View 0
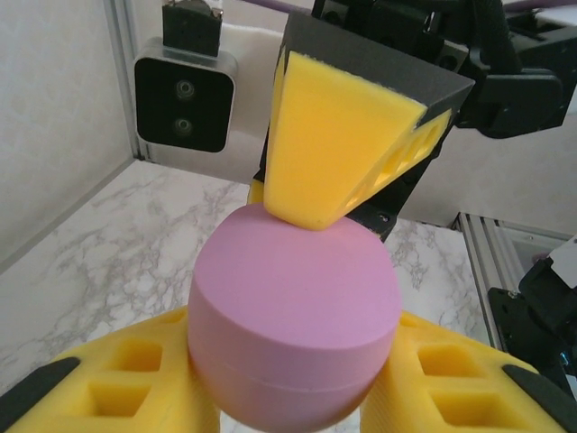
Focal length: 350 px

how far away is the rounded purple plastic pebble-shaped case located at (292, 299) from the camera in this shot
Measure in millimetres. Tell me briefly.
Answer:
Estimated at 55mm.
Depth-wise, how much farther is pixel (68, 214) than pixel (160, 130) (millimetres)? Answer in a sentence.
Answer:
The gap is 453mm.
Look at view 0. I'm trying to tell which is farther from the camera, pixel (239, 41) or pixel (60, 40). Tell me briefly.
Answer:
Pixel (60, 40).
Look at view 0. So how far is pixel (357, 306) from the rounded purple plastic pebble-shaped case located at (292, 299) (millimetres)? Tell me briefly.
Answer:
Roughly 11mm.
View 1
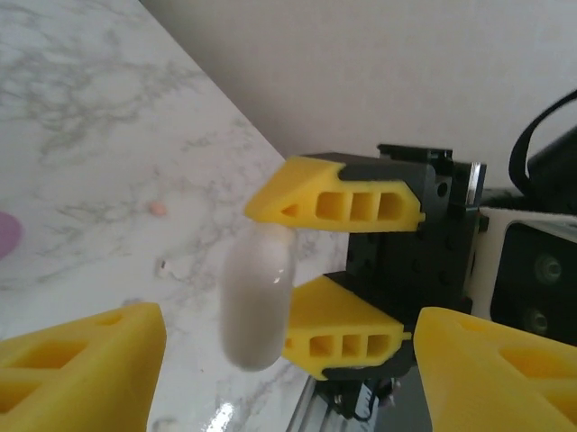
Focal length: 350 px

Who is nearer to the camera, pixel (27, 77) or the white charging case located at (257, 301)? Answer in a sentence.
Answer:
The white charging case located at (257, 301) is nearer the lens.
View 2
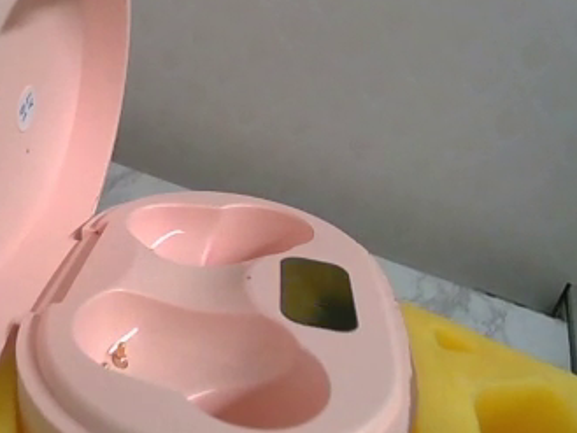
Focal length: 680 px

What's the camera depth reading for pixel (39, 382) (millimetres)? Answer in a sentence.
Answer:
It's about 60mm away.
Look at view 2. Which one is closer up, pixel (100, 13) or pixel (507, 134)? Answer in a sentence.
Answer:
That's pixel (100, 13).
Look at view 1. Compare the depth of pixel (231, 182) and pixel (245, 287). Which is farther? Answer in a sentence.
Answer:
Pixel (231, 182) is further away.
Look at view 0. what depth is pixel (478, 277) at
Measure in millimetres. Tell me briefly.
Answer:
About 601mm from the camera.
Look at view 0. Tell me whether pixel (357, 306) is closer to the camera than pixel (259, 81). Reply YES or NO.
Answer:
YES
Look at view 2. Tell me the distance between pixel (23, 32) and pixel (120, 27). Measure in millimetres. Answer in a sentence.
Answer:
It's about 22mm.
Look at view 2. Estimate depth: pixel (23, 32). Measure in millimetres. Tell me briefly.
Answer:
Roughly 69mm from the viewpoint.
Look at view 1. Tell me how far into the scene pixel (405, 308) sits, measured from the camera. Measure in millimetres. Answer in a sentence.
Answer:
Pixel (405, 308) sits about 158mm away.
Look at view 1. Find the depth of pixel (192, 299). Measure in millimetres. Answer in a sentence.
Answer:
I'd say 434mm.
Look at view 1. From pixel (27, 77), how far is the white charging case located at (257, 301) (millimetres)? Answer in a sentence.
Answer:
The distance is about 510mm.
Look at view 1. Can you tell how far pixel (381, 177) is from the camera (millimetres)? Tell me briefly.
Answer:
Depth: 127mm.
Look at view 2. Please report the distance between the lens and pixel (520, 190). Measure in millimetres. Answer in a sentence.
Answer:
It's 730mm away.
